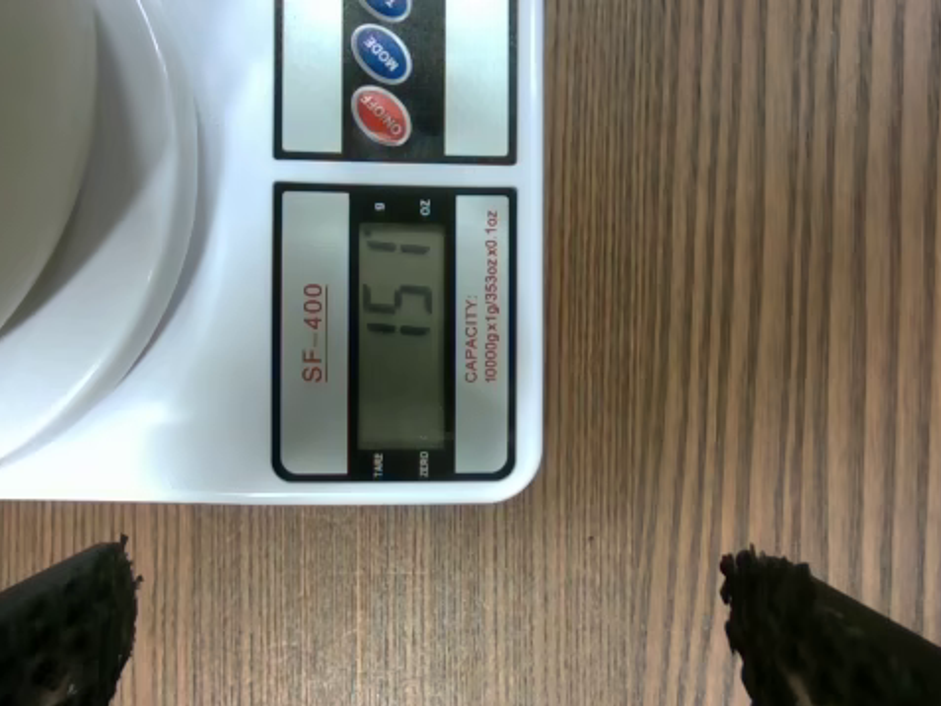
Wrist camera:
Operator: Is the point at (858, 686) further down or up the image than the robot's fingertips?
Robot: Down.
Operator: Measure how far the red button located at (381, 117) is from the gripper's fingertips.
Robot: Roughly 10.4cm.
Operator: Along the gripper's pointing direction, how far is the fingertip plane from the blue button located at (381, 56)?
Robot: Roughly 9.2cm.
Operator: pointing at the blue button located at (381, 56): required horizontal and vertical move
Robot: Left by 1.5cm; up by 7.0cm.
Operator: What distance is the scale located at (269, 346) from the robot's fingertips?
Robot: Roughly 7.3cm.
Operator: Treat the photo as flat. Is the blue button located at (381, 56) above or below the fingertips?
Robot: Above.
